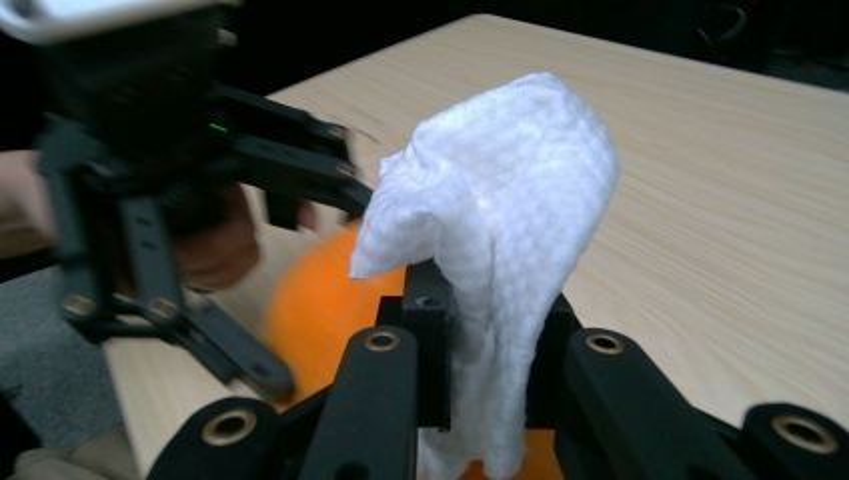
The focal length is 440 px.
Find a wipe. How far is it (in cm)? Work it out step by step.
Pixel: (493, 193)
Edge pixels: (359, 232), (553, 298)
Size in the image = √((553 − 359)² + (298 − 232)²) = 205 px
Real size ≈ 4.1 cm
Depth = focal length × real size / size in the image = 440 × 4.1 / 205 = 8.8 cm
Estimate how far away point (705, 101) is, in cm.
41.0
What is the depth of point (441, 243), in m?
0.082
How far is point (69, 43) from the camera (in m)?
0.114
